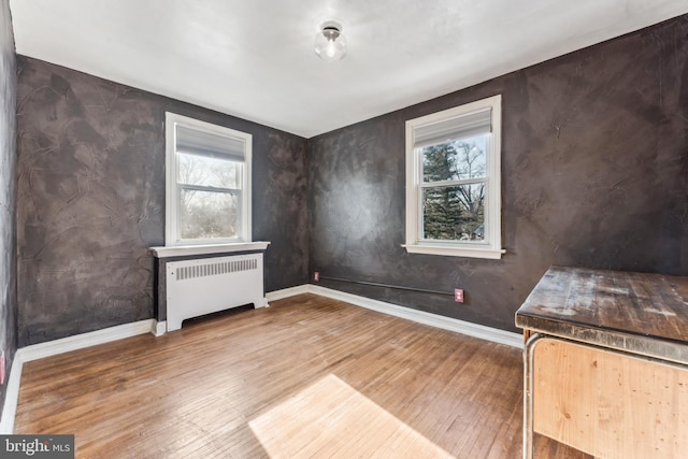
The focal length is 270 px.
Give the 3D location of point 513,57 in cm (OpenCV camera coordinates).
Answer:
(140, -142, 223)

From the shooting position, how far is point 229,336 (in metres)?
2.66

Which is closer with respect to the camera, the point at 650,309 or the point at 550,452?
the point at 650,309

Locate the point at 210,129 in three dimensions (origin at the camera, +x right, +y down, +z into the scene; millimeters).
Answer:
(-1606, -1199, 3236)

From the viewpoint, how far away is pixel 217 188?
3.34 meters

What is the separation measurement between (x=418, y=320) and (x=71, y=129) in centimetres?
383

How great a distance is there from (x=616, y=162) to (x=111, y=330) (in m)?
4.51

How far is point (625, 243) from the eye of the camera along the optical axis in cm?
197

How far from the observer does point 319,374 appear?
2.00 m

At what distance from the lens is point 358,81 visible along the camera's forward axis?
103 inches

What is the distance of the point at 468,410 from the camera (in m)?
1.61

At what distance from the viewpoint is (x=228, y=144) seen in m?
3.40

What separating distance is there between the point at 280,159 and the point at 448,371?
335 centimetres

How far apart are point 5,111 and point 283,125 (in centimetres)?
261

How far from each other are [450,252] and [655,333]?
1.98 meters

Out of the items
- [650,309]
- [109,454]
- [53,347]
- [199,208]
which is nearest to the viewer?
[650,309]

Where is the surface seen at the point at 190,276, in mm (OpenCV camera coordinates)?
(-1656, 511, 2916)

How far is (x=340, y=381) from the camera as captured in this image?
6.28 feet

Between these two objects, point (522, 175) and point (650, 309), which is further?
point (522, 175)

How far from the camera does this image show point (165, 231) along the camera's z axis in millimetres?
2908

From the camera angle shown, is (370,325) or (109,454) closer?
(109,454)

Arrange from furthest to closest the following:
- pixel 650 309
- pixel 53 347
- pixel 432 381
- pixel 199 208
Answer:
pixel 199 208 > pixel 53 347 > pixel 432 381 > pixel 650 309

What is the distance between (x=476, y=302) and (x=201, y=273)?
292 centimetres
